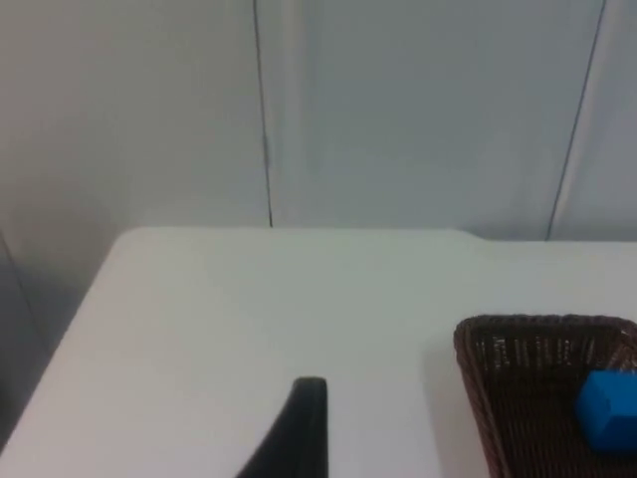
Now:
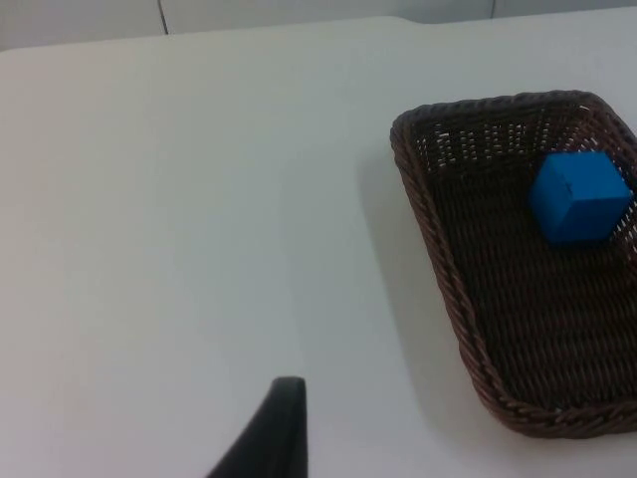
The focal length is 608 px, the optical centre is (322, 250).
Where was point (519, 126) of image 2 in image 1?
[567, 342]
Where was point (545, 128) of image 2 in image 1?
[590, 347]
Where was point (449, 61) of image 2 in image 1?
[507, 274]
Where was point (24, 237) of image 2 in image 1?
[140, 387]
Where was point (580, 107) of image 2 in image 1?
[622, 332]
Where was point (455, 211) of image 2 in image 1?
[507, 410]
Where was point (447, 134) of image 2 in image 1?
[503, 341]
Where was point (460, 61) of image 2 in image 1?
[517, 275]
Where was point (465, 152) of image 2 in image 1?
[518, 358]
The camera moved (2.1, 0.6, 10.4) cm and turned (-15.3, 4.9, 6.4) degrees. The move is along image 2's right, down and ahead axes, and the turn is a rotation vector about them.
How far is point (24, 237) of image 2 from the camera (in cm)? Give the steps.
In image 1: (140, 387)
Lens distortion: small
Corrected for the turn = (140, 387) rotated by (15.3, -4.9, -6.4) degrees = (95, 246)
Parallax in x = 95 - 24 = 71 px
Pixels from centre = 95 - 322 = -227 px
Depth = (focal length · move right - pixels from centre · move ahead) / parallax = (608 · 2.1 - (-227) · 10.4) / 71 = (1276.8 - (-2360.8)) / 71 = 3637.6 / 71 = 51.2 cm
